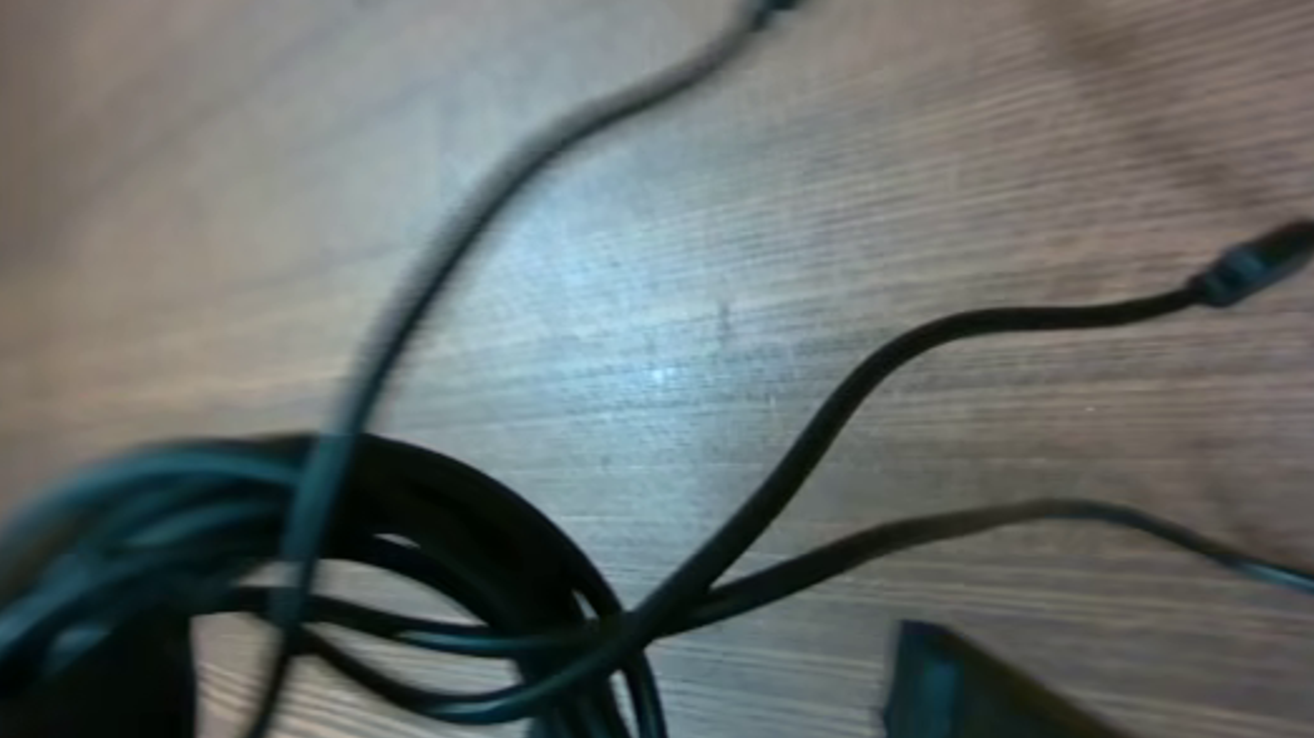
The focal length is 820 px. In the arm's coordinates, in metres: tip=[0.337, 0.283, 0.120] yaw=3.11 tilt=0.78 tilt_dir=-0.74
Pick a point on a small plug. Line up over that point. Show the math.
Small plug: pixel (1262, 260)
Going straight down, the gripper lands at: (570, 652)
Error right in the picture ≈ 0.073 m
Error up in the picture ≈ 0.057 m
Picture right, in the arm's axes = (cos(yaw), sin(yaw)) = (cos(3.11), sin(3.11)) = (-1.000, 0.032)
Picture up, in the arm's axes = (-sin(yaw), cos(yaw)) = (-0.032, -1.000)
Move = error right * picture right + error up * picture up = 0.073 * (-1.000, 0.032) + 0.057 * (-0.032, -1.000) = (-0.075, -0.055) m
Target = tip + move = (0.337, 0.283) + (-0.075, -0.055) = (0.262, 0.228) m
Distance to move = sqrt((-0.075)^2 + (-0.055)^2) = 0.093 m
Lined up already (within 0.02 m)? 0.093 >= 0.02, so no
